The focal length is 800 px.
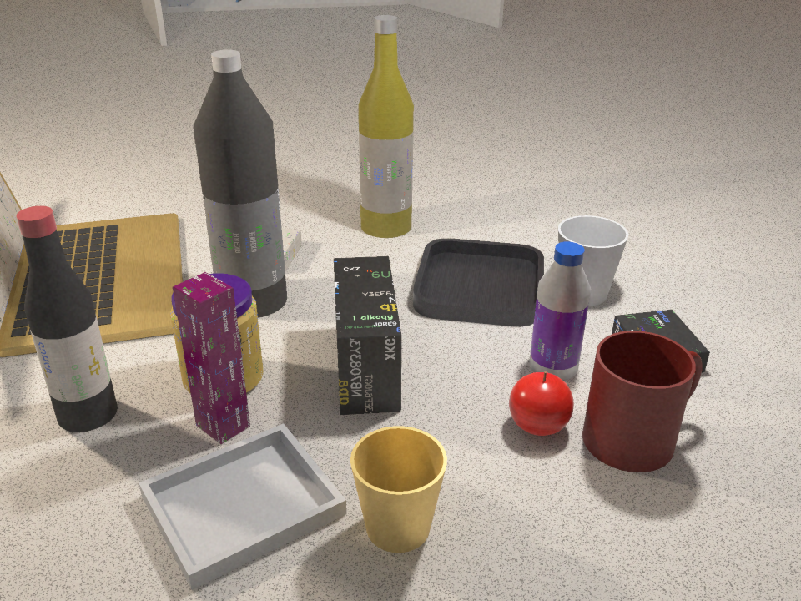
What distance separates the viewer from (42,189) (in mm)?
1292

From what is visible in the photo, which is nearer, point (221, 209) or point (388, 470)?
point (388, 470)

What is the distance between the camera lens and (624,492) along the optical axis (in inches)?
29.29

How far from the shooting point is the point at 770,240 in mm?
1163

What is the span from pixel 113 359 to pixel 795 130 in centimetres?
131.9

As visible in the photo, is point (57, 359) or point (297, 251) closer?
point (57, 359)

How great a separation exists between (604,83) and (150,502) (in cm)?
143.5

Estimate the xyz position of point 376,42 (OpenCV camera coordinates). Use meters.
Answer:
(-0.031, -0.336, 1.039)

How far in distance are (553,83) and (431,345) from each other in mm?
1039

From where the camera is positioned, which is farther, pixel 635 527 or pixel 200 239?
pixel 200 239

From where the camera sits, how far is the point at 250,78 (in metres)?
1.791

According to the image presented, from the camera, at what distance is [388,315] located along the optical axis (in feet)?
2.669

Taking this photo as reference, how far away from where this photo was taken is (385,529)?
2.179 ft

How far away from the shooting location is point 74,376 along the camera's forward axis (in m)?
0.772

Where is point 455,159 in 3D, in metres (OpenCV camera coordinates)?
(0.098, -0.248, 1.409)

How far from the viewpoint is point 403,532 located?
2.180 ft

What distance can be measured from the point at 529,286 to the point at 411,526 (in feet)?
1.521

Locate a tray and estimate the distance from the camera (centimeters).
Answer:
(240, 503), 72.5 centimeters
